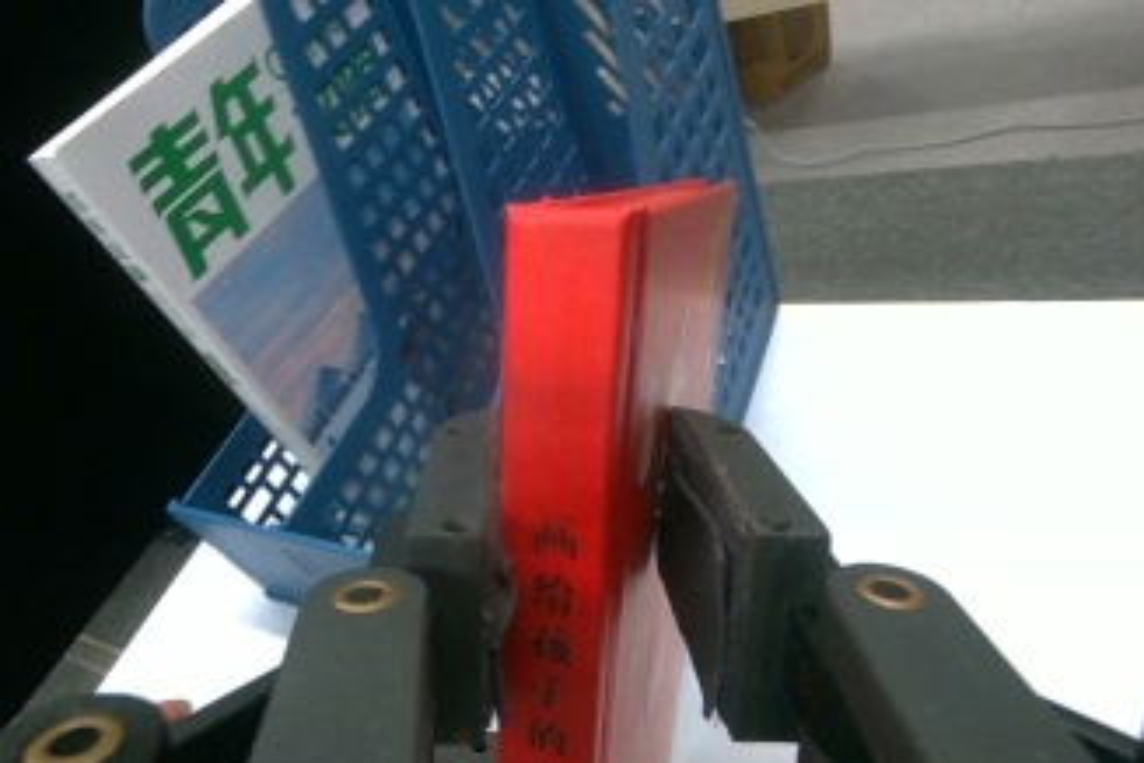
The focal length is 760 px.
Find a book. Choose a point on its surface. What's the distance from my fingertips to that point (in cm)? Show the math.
Where the fingertips would meet: pixel (576, 465), depth: about 11.2 cm
Book: pixel (180, 166), depth: about 31.1 cm
Forward = object depth - fingertip depth = 31.1 - 11.2 = 19.9 cm
Right of the fingertips: about -14.7 cm
Down from the fingertips: about -11.1 cm
Total distance = sqrt(forward^2 + right^2 + down^2) = sqrt(19.9^2 + (-14.7)^2 + (-11.1)^2) = 27.1 cm
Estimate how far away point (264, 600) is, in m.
0.462
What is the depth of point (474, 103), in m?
0.332
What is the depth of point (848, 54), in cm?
185.5
